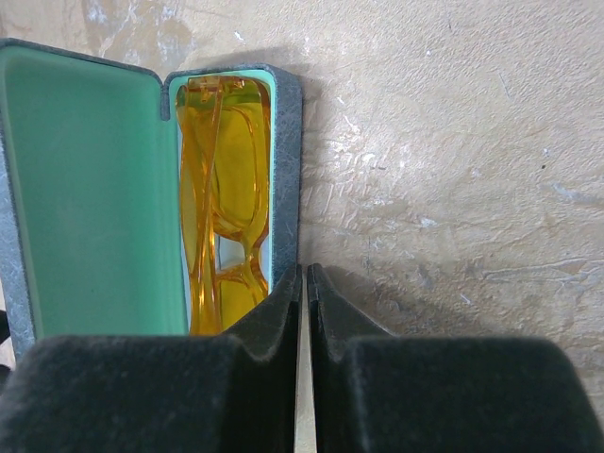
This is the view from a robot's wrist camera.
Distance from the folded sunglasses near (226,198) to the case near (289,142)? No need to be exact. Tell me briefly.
I'd say 4 centimetres.
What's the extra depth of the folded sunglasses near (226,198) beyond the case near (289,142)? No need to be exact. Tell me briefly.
About 2 centimetres further away.
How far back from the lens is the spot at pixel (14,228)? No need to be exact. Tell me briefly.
Approximately 12 centimetres.
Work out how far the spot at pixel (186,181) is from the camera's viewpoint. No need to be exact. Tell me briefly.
16 centimetres, roughly.
